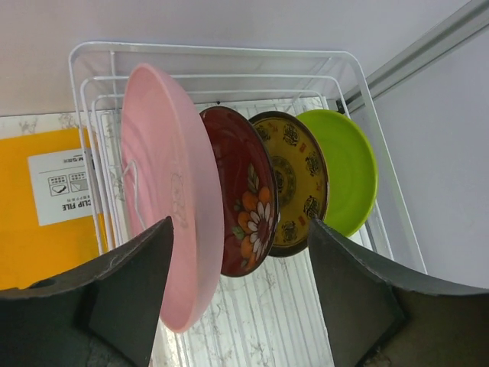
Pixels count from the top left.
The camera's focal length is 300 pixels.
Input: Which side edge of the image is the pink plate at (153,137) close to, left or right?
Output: left
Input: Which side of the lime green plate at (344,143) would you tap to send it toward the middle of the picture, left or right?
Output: right
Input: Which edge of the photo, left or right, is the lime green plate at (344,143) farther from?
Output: left
